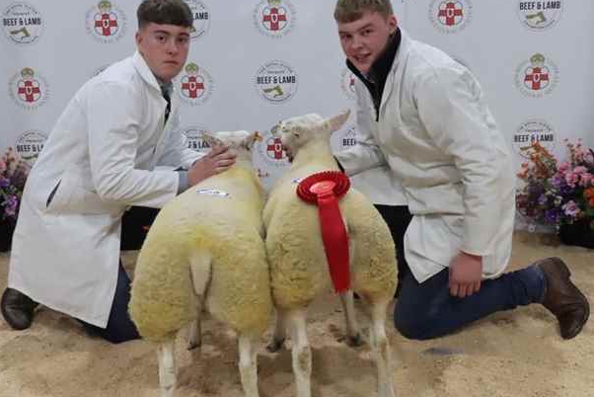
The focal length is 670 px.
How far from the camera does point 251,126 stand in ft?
14.6

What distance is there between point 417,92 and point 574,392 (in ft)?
4.22

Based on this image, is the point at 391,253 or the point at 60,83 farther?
the point at 60,83

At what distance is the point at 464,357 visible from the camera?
2788mm

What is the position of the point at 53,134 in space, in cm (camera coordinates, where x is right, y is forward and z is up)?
(-113, 308, 29)

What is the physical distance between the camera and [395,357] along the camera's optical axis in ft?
9.22

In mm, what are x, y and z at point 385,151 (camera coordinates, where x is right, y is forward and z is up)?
(399, 3058, 211)

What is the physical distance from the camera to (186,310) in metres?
2.13

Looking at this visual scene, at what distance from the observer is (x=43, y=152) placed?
123 inches

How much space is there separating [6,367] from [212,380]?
0.94 metres

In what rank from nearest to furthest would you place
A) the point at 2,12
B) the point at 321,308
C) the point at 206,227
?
the point at 206,227 → the point at 321,308 → the point at 2,12

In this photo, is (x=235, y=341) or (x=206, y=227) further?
(x=235, y=341)

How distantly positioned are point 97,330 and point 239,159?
1087mm

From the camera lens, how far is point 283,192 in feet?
7.60

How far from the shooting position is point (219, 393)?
2.53 meters

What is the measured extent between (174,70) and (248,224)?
114 centimetres

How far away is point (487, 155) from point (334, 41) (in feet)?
6.36

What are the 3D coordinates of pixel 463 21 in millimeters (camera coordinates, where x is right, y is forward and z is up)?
(1045, 4301, 1114)

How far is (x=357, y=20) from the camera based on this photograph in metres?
2.60

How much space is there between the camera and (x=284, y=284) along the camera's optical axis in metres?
2.12

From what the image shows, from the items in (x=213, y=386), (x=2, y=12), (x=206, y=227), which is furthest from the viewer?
(x=2, y=12)

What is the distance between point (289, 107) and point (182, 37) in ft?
5.08
